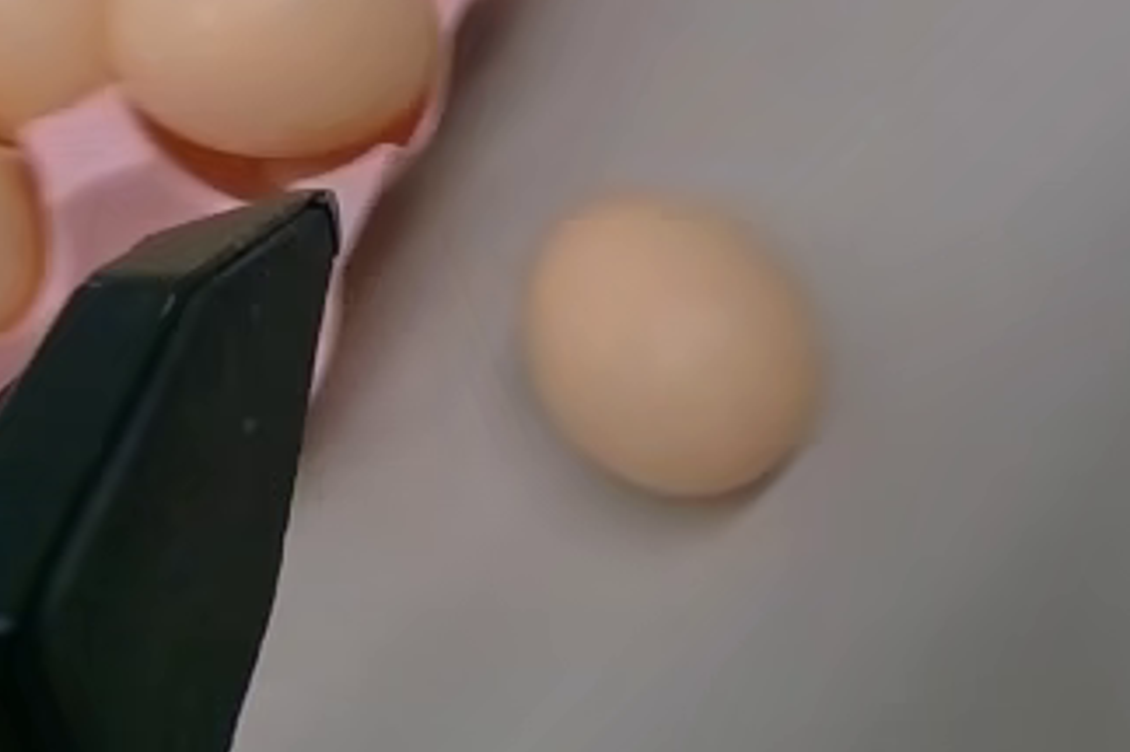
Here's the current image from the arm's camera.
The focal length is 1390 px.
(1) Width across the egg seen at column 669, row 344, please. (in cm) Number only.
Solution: 4.2
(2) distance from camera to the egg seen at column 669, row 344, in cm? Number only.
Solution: 18.2
